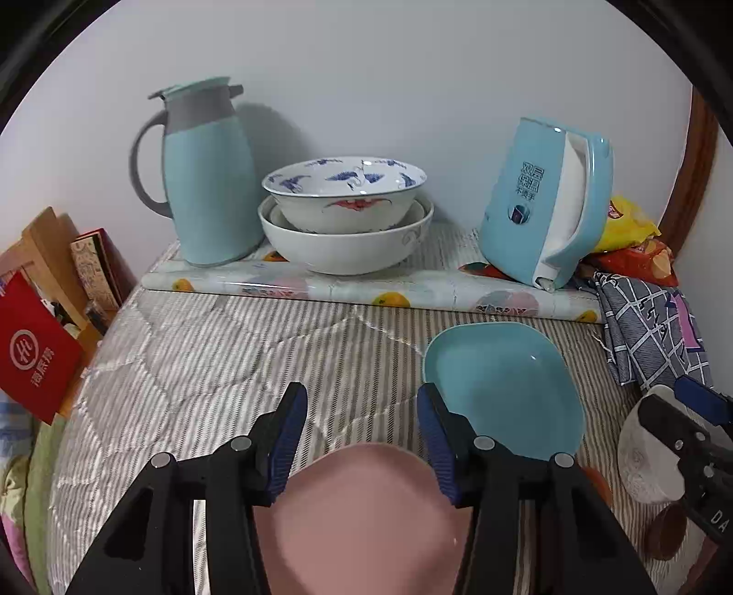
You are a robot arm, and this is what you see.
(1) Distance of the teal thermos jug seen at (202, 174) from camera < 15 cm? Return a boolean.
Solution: False
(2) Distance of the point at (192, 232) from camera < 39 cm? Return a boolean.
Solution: True
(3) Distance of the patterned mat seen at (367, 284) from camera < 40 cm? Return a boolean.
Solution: True
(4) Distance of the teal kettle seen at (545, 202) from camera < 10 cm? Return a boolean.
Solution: False
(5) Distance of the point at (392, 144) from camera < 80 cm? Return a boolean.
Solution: True
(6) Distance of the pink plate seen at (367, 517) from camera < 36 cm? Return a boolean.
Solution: True
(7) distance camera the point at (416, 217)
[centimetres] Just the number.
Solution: 29.0
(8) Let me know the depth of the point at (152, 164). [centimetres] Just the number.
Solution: 33.5
